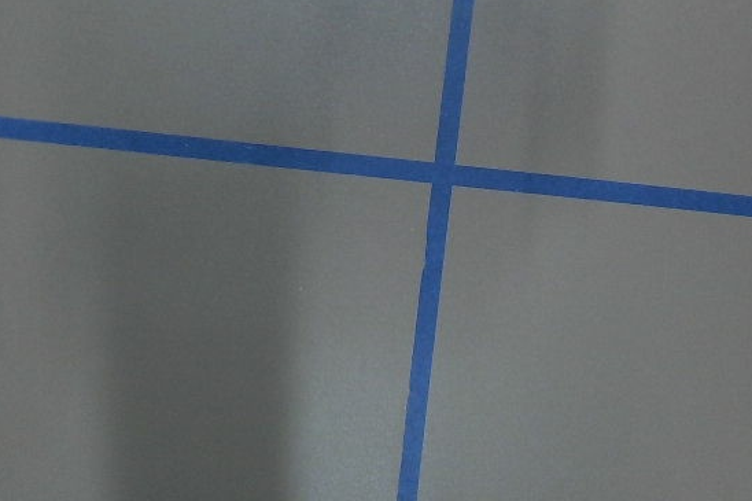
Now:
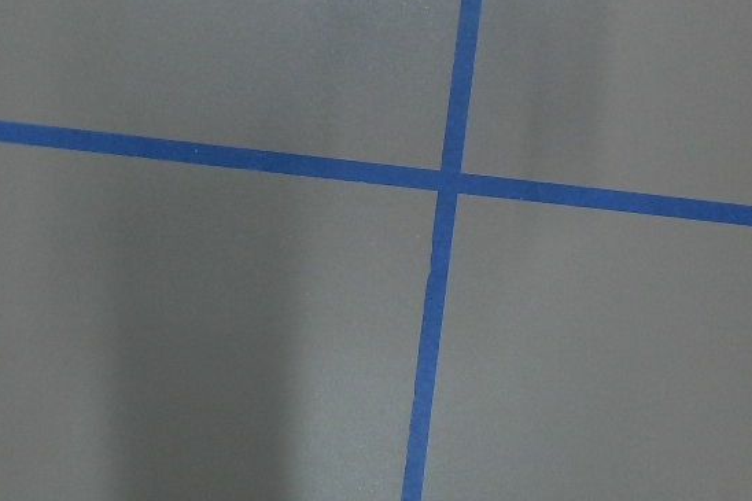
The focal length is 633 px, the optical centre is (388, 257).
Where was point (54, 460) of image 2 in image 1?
[46, 458]
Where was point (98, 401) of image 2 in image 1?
[90, 398]
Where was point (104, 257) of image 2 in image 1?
[95, 253]
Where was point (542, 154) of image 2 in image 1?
[538, 145]
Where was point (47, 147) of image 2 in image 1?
[35, 142]
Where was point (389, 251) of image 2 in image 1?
[382, 245]
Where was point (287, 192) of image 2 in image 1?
[279, 186]
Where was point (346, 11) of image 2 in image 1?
[337, 1]
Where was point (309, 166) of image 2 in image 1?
[301, 159]
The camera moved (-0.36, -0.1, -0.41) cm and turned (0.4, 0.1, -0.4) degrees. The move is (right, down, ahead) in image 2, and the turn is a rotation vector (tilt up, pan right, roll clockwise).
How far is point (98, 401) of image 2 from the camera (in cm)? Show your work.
Match in image 1: (90, 398)
Lens distortion: small
With the camera's turn undone = (90, 398) rotated by (-0.4, -0.1, 0.4) degrees = (87, 401)
Shift in x = 87 - 98 = -11 px
Pixels from centre = 87 - 388 = -301 px
Depth = (focal length * move right - pixels from centre * move ahead) / shift = (633 * (-0.36) - (-301) * (-0.41)) / (-11) = (-227.88 - 123.41) / (-11) = -351.29 / (-11) = 31.9 cm
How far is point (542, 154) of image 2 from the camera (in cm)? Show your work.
Match in image 1: (538, 145)
Lens distortion: small
With the camera's turn undone = (538, 145) rotated by (-0.4, -0.1, 0.4) degrees = (537, 151)
Shift in x = 537 - 542 = -5 px, too small to triangulate
Estimated depth ~ 31.0 cm
